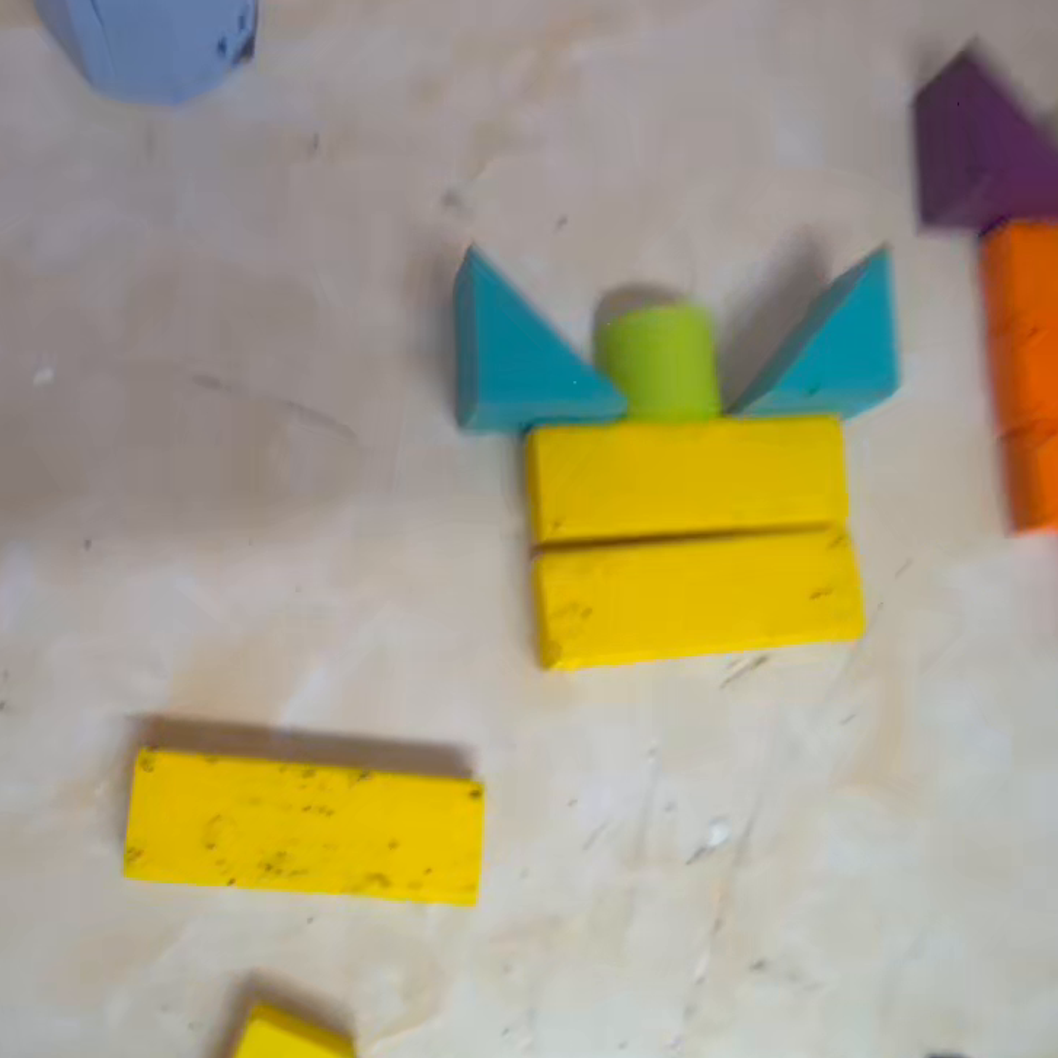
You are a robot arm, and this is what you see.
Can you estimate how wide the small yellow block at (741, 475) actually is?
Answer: 1 inch
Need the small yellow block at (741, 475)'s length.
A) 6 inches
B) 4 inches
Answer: B) 4 inches
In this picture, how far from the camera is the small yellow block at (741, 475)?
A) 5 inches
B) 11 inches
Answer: B) 11 inches
